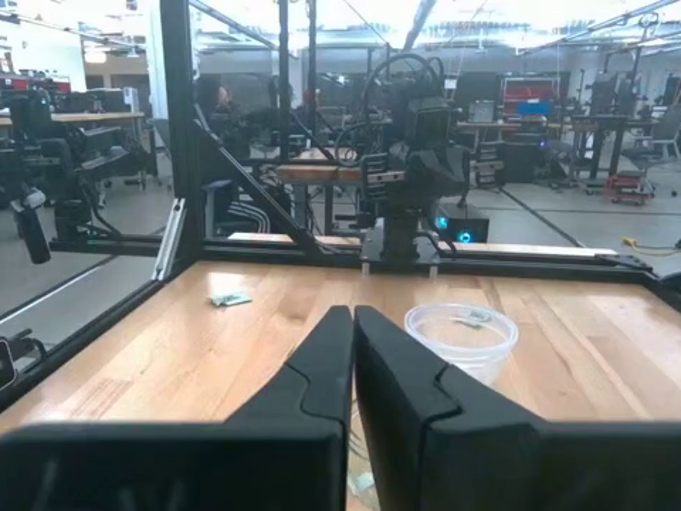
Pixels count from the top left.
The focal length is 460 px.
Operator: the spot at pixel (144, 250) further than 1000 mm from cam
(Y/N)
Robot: N
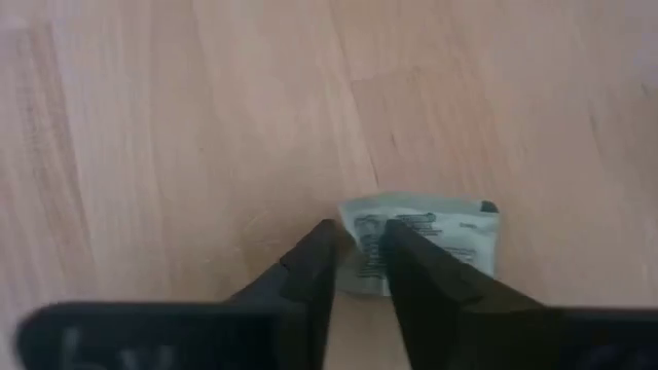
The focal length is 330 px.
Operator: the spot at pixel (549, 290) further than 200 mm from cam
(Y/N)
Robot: N
